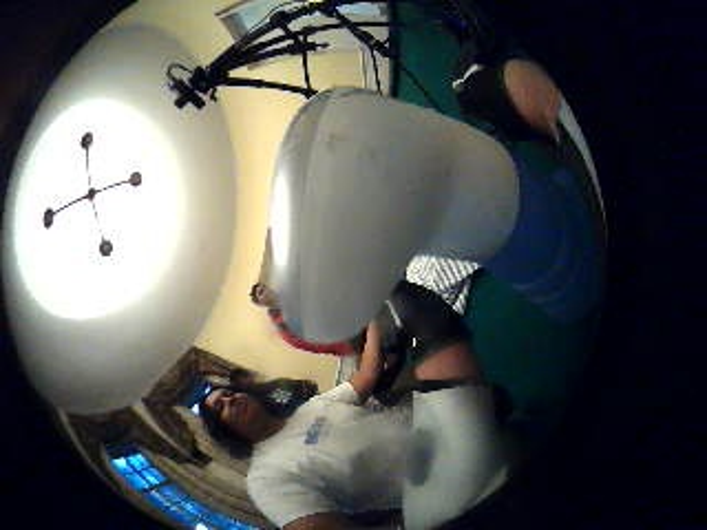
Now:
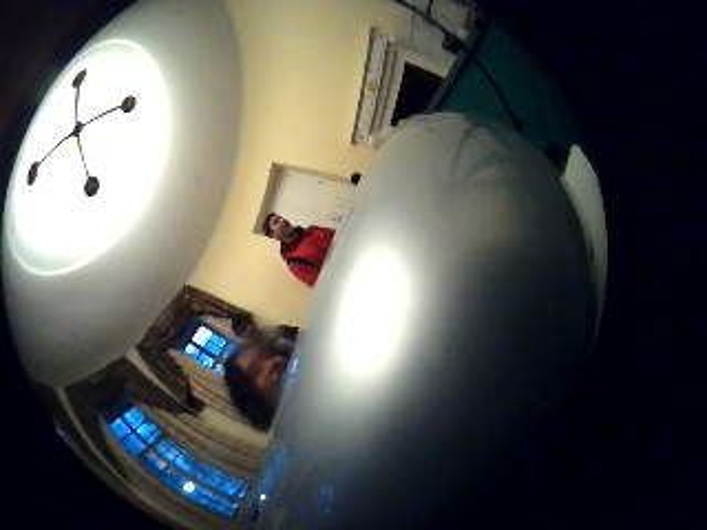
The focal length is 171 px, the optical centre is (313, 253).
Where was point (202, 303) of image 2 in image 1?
[207, 364]
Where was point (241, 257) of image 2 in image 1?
[245, 319]
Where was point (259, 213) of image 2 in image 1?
[259, 276]
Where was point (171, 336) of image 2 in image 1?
[177, 393]
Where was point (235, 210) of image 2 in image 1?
[237, 276]
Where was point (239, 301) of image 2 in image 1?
[241, 361]
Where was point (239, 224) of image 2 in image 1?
[242, 288]
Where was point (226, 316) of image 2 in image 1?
[231, 377]
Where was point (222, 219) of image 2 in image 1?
[225, 284]
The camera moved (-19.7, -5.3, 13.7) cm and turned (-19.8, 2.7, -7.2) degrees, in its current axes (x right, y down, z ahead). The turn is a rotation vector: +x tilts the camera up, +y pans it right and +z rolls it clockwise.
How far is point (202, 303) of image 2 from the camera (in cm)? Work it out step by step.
In image 1: (207, 364)
Lens distortion: too large to triangulate
Depth by eye ≈ 243.0 cm
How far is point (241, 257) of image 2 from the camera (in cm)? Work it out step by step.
In image 1: (245, 319)
Lens distortion: small
Corrected for the turn = (245, 319) rotated by (19.8, -2.7, 7.2) degrees = (236, 249)
Disparity in y = 249 − 257 = -8 px, too small to triangulate
Depth by eye ≈ 284.2 cm
